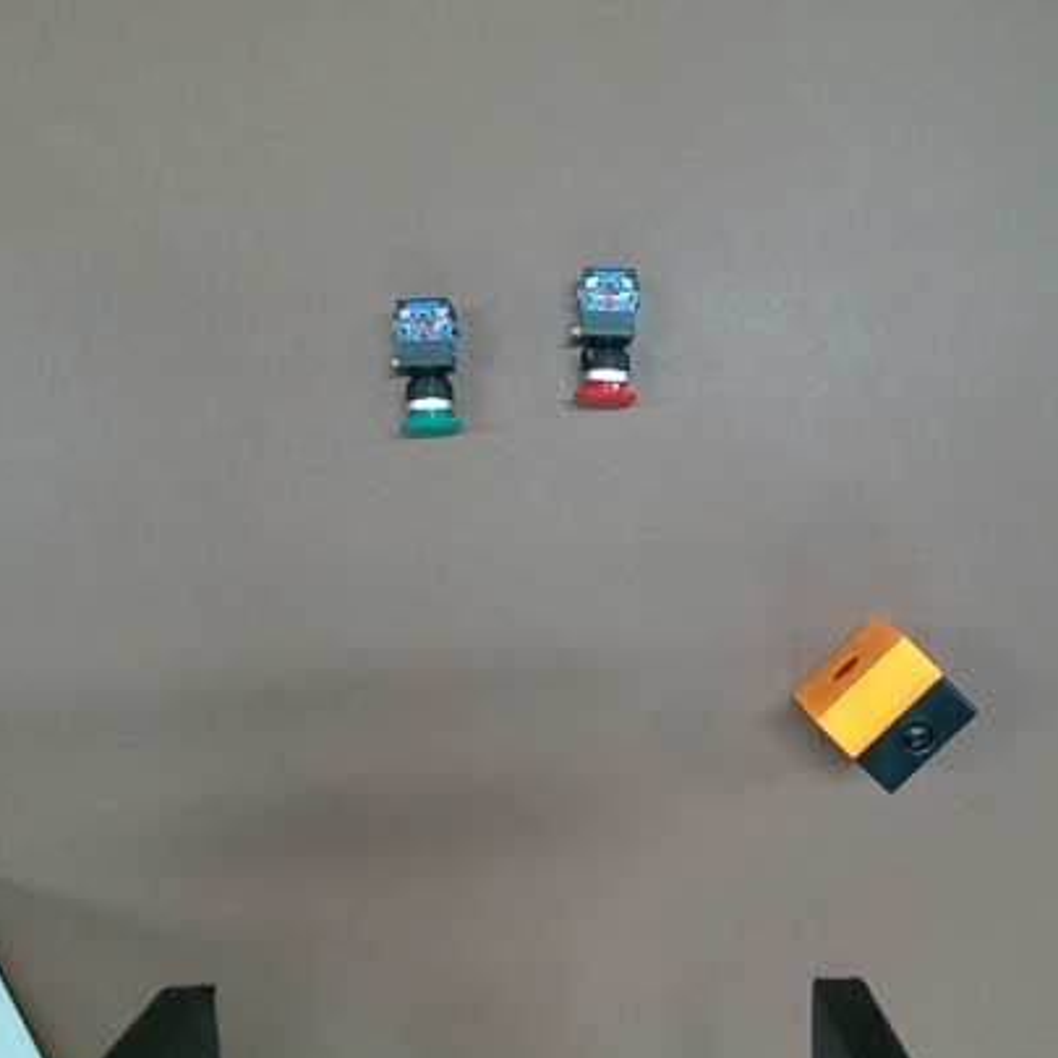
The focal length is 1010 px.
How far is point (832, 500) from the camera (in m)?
0.641
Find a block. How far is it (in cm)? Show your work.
Position in the image: (881, 698)
Endpoints: (835, 654), (935, 754)
Size in pixels = √((935 − 835)² + (754 − 654)²) = 141 px
True size ≈ 8.5 cm
Depth = focal length × true size ÷ size in pixels = 1010 × 8.5 ÷ 141 = 60.9 cm
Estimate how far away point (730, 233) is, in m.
0.617
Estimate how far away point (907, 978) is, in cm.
69.2
